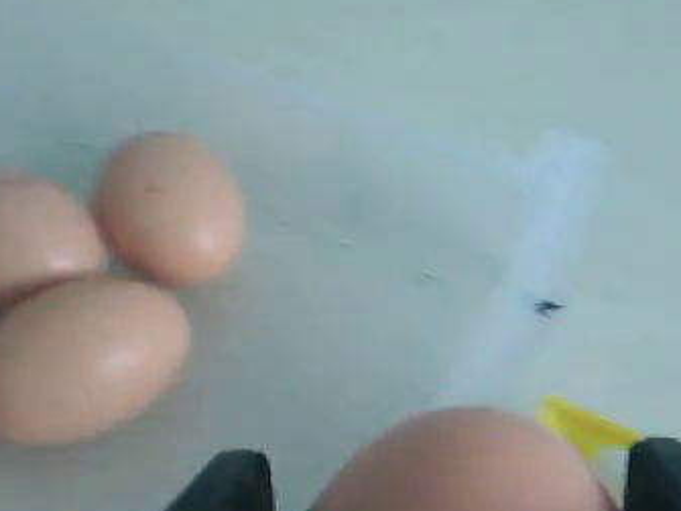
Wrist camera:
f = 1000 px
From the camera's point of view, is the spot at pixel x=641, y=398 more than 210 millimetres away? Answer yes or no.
Yes.
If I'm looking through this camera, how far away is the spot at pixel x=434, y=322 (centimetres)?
Somewhere near 32.6 centimetres.
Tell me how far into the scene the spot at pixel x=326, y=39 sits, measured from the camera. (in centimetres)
41.2 centimetres from the camera.
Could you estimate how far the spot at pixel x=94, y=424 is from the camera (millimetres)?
The spot at pixel x=94, y=424 sits about 275 millimetres away.
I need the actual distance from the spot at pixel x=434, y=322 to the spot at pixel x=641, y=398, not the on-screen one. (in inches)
Somewhere around 2.8 inches.
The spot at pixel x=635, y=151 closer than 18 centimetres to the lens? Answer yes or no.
No.
